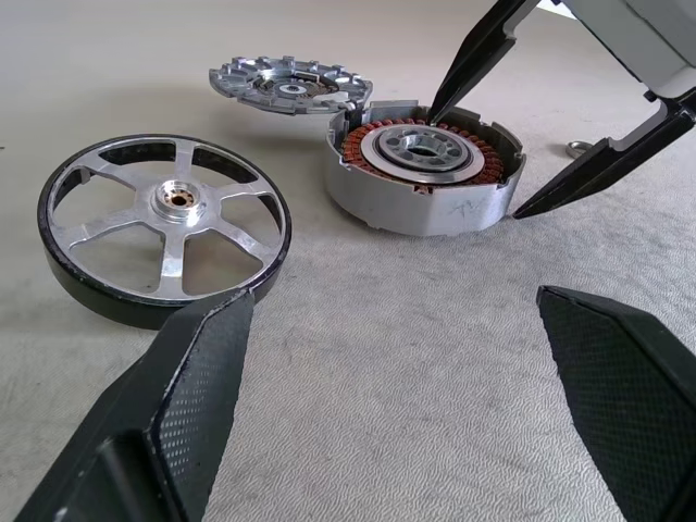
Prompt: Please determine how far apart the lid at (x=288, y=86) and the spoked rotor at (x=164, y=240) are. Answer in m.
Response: 0.153 m

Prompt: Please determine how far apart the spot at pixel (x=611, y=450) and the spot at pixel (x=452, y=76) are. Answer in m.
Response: 0.177 m

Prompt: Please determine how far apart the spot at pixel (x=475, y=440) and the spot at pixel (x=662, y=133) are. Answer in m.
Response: 0.137 m

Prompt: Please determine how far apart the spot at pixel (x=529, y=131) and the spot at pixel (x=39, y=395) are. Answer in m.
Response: 0.306 m

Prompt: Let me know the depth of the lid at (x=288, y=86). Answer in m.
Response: 0.256 m

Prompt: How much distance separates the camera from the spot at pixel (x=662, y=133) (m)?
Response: 0.160 m

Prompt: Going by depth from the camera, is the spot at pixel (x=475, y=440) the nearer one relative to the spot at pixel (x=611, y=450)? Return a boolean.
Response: false

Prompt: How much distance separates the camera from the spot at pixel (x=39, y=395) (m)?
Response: 0.122 m

